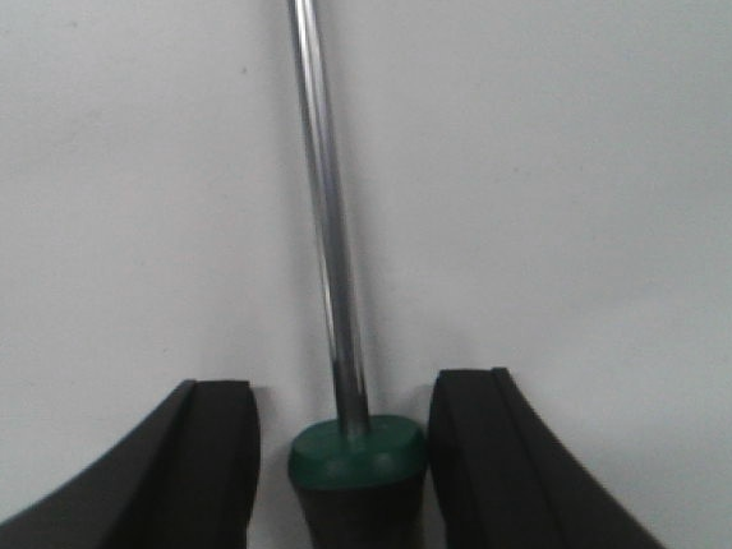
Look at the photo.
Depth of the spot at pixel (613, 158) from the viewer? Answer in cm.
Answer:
It's 13 cm away.
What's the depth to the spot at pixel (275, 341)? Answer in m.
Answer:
I'd say 0.13 m.
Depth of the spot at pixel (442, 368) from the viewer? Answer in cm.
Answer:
Approximately 13 cm.
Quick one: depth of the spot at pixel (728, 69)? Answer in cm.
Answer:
Somewhere near 13 cm.
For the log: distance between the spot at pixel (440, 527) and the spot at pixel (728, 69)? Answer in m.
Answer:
My estimate is 0.11 m.
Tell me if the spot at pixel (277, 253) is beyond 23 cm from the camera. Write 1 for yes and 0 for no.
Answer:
0
